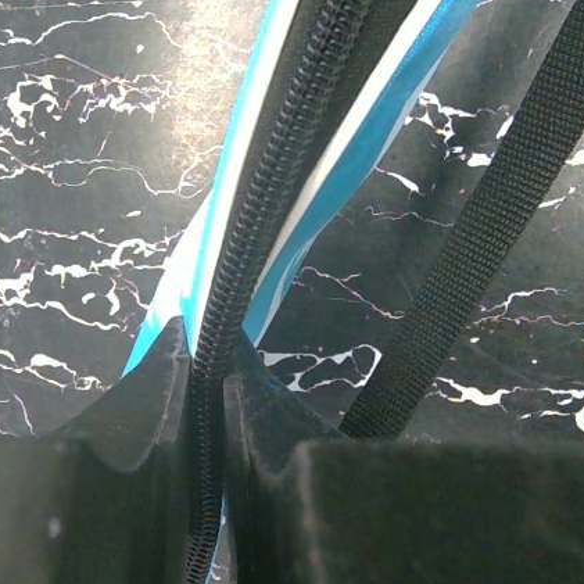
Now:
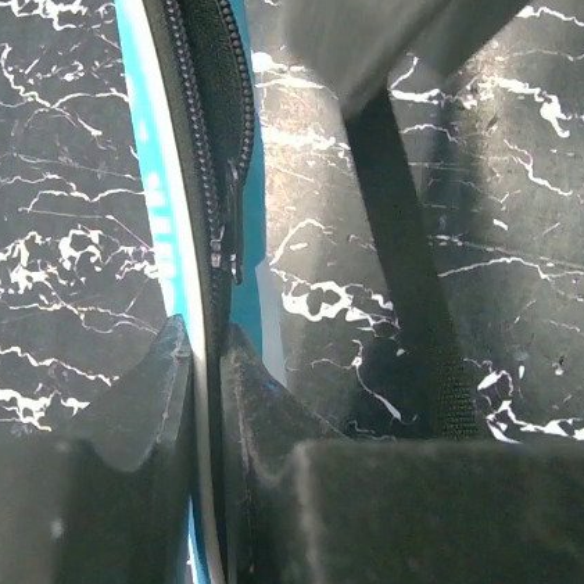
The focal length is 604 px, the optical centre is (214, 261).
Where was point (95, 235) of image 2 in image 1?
[46, 81]
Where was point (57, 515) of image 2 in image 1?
on the gripper
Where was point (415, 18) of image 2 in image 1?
moved
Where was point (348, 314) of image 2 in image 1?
hidden
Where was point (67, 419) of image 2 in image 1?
[56, 289]
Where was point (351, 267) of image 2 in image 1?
hidden
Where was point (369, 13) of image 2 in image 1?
out of view
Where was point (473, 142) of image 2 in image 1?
out of view
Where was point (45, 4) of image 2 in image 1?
out of view
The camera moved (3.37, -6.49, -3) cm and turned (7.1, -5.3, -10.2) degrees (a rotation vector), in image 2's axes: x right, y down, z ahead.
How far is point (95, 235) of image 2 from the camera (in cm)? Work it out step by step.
In image 1: (46, 81)
Lens distortion: small
Without the rotation = (46, 81) rotated by (-7.1, 5.3, 10.2) degrees = (135, 142)
Shift in y = 142 - 235 = -93 px
Pixels from centre = 142 - 261 = -119 px
Depth = (focal length · move down - pixels from centre · move ahead) / shift = (604 · (-6.49) - (-119) · (-3)) / (-93) = (-3919.96 - 357) / (-93) = -4276.96 / (-93) = 46.0 cm
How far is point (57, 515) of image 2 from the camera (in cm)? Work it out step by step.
In image 1: it moves with the camera, so can't triangulate
Depth ≈ 3.2 cm
